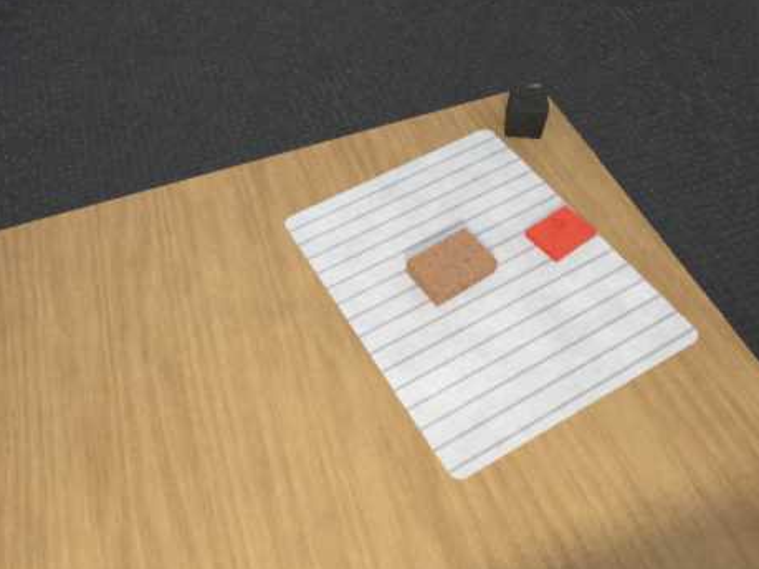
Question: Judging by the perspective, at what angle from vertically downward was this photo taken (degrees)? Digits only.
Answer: 33

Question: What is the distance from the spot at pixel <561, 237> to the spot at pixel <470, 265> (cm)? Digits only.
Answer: 12.0

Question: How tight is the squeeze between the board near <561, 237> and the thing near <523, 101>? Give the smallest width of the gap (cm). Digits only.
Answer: 12.0

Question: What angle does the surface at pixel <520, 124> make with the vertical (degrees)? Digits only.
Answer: 0

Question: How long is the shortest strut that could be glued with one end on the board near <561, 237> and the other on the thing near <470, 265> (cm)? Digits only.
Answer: 6.2

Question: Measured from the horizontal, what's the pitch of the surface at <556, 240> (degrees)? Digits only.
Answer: 1

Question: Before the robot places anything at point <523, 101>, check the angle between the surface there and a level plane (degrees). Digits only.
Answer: 1

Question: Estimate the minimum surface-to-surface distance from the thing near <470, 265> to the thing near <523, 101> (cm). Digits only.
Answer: 18.2

